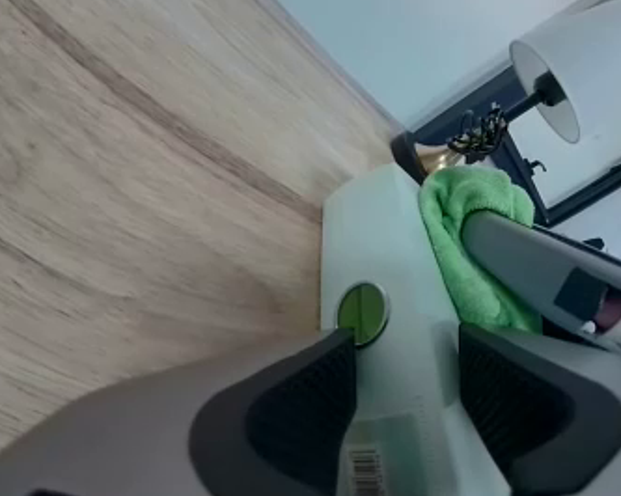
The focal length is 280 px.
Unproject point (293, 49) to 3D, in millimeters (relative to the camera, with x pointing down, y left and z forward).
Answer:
(-210, 30, 266)

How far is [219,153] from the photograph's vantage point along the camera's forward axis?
0.15m

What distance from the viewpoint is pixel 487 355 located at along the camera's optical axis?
0.09 m

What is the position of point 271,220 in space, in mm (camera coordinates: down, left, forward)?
(-14, 21, 154)

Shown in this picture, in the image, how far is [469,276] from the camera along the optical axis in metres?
0.12

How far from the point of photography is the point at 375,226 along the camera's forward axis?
0.473ft

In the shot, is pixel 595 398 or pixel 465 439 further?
pixel 465 439

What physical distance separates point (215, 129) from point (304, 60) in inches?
7.54

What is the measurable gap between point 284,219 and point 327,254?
31 mm

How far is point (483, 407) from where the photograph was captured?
0.09 m

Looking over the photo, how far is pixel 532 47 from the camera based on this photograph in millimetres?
187

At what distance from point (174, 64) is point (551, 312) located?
23.2 cm

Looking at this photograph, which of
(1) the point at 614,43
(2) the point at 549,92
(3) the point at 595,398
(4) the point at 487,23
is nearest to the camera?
(3) the point at 595,398

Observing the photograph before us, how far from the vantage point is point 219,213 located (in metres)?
0.13

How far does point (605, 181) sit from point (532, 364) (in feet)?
5.11

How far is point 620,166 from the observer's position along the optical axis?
775mm

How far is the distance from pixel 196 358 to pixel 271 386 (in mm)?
36

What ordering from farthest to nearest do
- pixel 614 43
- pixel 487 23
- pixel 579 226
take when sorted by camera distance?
pixel 579 226 → pixel 487 23 → pixel 614 43

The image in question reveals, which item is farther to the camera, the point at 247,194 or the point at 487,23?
the point at 487,23

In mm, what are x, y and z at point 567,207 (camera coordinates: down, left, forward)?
(-151, -1238, 992)

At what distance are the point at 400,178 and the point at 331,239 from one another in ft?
0.17

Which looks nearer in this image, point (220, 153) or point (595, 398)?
point (595, 398)

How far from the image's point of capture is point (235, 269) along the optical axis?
0.421 feet
